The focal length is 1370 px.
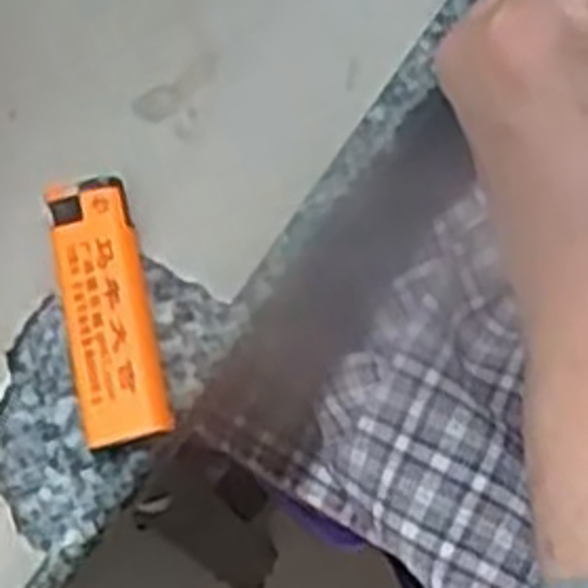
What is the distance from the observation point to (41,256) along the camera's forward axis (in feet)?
1.357

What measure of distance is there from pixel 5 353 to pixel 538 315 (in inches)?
6.34

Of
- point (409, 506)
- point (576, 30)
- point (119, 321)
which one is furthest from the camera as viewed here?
point (409, 506)

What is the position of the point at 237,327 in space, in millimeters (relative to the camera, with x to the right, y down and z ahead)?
(-16, 10, 402)

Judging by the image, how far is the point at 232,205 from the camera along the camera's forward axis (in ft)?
1.347

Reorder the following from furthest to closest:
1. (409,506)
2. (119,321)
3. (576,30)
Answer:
(409,506) → (119,321) → (576,30)

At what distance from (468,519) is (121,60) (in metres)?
0.181

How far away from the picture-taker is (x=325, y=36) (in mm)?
424

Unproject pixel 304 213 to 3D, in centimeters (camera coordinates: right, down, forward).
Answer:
(0.3, -2.4, 41.0)

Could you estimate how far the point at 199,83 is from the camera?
424 millimetres

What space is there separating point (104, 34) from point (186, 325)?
0.338 ft

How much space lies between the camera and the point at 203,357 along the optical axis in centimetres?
40.0

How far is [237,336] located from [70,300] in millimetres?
48

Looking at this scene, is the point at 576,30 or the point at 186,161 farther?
the point at 186,161

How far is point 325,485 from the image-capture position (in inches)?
20.02

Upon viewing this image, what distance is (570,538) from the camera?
31.4 centimetres

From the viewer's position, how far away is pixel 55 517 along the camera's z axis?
1.277 ft

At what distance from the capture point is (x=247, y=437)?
1.710 feet

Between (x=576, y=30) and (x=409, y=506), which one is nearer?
(x=576, y=30)

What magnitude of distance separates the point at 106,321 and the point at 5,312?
0.112 ft

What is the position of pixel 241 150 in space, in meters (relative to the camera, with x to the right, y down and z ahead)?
(-0.016, -0.044, 0.415)

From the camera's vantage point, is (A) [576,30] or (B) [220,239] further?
(B) [220,239]

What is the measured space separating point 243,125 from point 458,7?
8.0cm
